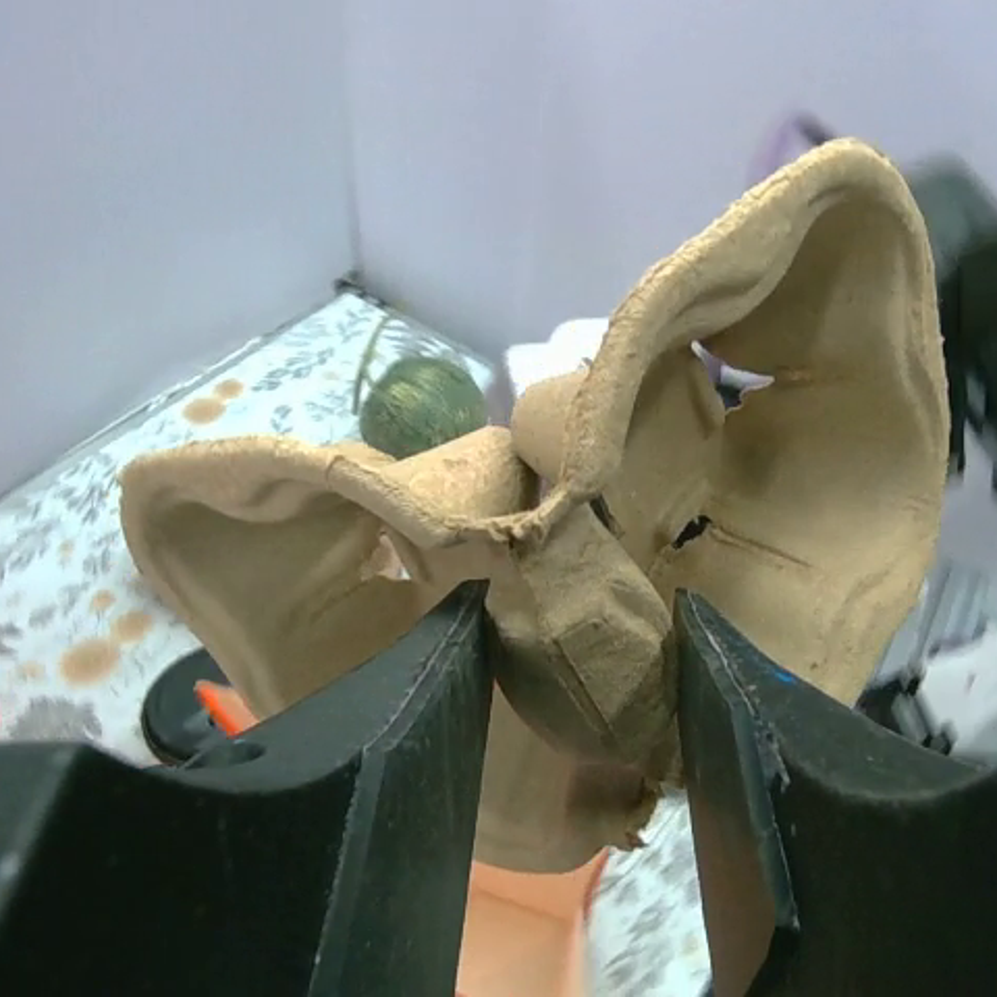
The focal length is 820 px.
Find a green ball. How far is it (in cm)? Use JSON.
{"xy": [426, 403], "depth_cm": 73.0}
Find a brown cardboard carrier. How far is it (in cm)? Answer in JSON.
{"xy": [279, 541], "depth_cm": 15.2}
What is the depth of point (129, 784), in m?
0.04
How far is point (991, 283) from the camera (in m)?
0.24
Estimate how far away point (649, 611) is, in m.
0.13
